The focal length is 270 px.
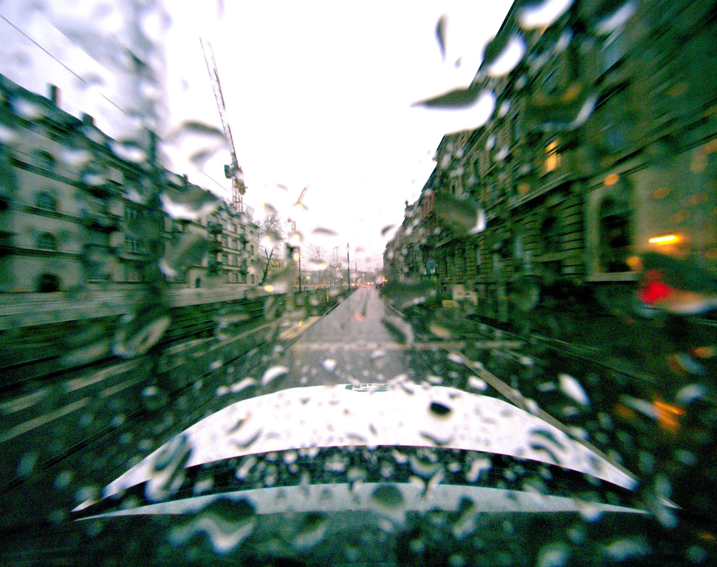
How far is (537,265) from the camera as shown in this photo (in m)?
16.4

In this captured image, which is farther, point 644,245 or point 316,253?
point 316,253

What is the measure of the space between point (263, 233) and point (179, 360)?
6653cm

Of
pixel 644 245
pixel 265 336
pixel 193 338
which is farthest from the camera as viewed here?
pixel 644 245

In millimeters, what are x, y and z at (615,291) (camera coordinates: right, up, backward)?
(10671, -413, -11372)

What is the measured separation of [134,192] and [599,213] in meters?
16.1

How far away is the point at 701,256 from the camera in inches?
331

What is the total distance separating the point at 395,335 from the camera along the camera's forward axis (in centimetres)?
797

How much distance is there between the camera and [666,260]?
928 centimetres

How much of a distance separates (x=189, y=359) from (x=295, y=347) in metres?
2.94

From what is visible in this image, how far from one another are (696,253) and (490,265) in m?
14.3

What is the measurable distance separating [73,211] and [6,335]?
766 inches

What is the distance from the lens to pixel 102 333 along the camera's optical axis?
32.6ft

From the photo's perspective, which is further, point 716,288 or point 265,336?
point 716,288

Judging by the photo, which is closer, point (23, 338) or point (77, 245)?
point (23, 338)

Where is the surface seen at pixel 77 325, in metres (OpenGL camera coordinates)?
(-12.68, -1.93, -11.92)

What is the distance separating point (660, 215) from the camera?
9.44 meters

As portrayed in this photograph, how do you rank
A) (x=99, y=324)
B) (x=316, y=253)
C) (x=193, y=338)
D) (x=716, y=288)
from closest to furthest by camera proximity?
(x=193, y=338) → (x=716, y=288) → (x=99, y=324) → (x=316, y=253)

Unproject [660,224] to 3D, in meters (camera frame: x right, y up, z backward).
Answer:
(10.41, 1.97, -9.39)

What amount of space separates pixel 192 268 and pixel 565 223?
4316 cm

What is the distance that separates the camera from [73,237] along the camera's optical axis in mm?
23107

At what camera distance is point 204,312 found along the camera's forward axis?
17.4 metres

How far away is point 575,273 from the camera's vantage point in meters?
13.3
